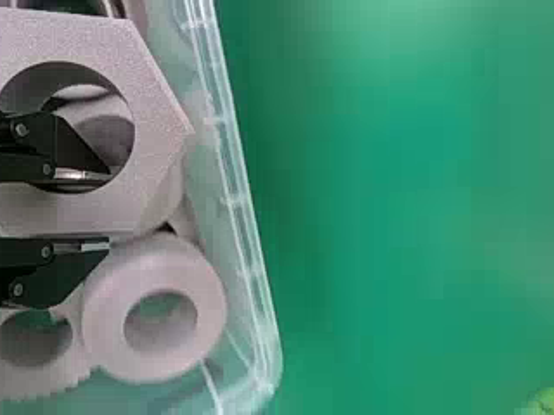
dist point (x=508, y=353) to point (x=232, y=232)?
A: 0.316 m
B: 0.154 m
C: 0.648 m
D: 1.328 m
C
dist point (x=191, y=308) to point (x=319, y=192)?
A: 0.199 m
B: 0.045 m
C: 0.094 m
A
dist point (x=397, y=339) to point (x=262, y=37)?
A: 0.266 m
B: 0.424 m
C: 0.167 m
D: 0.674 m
B
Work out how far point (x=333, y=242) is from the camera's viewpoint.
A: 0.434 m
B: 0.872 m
A
